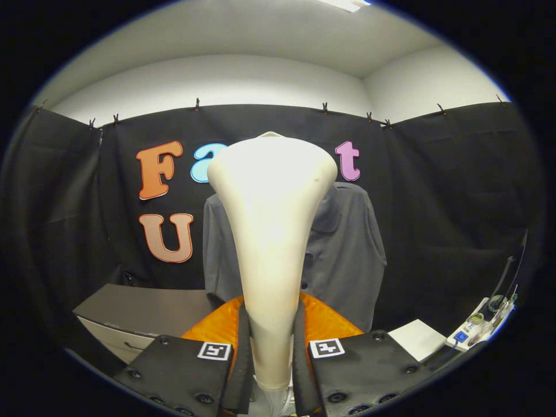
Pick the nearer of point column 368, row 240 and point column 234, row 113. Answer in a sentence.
Comparing point column 368, row 240 and point column 234, row 113, the smaller distance from the camera belongs to point column 368, row 240.
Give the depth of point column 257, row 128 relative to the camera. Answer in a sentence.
The estimated depth of point column 257, row 128 from the camera is 1.078 m.
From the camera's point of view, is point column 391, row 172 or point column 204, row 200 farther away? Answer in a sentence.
Measured from the camera, the farther of point column 204, row 200 and point column 391, row 172 is point column 391, row 172.
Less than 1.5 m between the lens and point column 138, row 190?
yes
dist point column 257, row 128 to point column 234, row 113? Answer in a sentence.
Taking depth into account, point column 257, row 128 and point column 234, row 113 are 0.195 m apart.
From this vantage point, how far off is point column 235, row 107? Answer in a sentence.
The camera is separated from point column 235, row 107 by 1.039 m.
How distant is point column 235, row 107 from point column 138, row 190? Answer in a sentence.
The vector from point column 138, row 190 to point column 235, row 107 has a length of 0.849 m.
